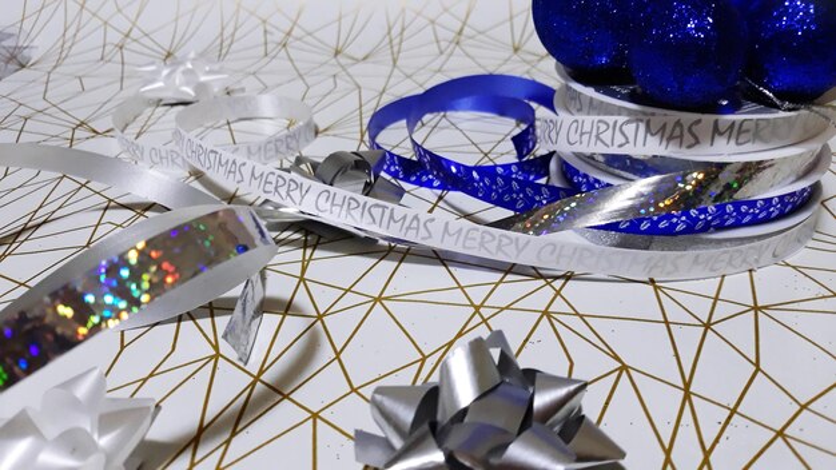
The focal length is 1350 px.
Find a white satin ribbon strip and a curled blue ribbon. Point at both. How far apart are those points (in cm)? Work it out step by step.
White satin ribbon strip: pixel (478, 237), depth ~ 37.9 cm
Curled blue ribbon: pixel (529, 167), depth ~ 43.7 cm
Offset across the image ~ 2.9 cm
Depth offset = 43.7 - 37.9 = 5.8 cm
Distance = sqrt(offset across the image**2 + depth offset**2) = sqrt(2.9**2 + 5.8**2) = 6.5 cm
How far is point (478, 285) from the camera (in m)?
0.382
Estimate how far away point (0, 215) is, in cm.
43.6
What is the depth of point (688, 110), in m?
0.371
